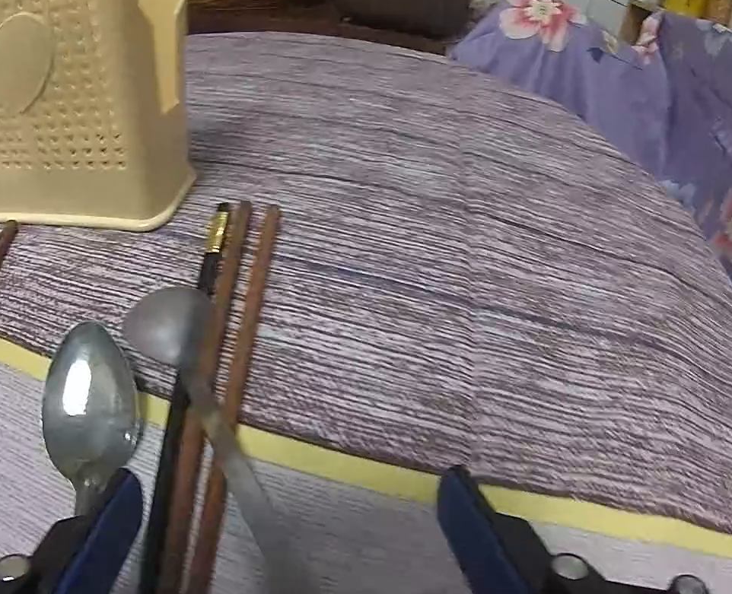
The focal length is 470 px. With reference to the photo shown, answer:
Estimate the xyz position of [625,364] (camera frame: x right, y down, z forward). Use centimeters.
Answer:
(12.1, 2.7, 19.1)

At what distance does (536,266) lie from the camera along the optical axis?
9.31 inches

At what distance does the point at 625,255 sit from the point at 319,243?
188 mm

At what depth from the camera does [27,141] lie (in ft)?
0.577

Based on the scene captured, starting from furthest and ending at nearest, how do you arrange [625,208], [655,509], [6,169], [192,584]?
[625,208] → [6,169] → [655,509] → [192,584]

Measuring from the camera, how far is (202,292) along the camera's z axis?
0.604 ft

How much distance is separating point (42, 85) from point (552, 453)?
25.7cm

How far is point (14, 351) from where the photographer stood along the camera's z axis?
0.494 feet

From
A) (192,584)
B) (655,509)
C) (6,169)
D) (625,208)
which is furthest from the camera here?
(625,208)

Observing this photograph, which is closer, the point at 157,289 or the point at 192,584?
the point at 192,584

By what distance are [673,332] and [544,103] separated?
1.043ft

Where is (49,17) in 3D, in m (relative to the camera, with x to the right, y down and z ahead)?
(-0.119, -0.120, 0.132)

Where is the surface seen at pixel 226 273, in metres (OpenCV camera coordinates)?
(-0.058, -0.011, 0.191)

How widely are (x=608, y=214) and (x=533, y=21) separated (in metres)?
0.503

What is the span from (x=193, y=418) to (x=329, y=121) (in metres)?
0.255

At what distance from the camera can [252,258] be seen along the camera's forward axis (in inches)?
8.14

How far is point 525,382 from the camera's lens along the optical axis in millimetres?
178

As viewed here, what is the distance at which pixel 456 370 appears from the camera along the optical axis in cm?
17.8

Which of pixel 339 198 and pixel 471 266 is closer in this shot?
pixel 471 266

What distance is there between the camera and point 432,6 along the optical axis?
61.3cm

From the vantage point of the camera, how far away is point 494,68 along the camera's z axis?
65.0 centimetres

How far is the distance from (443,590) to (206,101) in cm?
36.4

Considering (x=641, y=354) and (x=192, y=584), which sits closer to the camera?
(x=192, y=584)
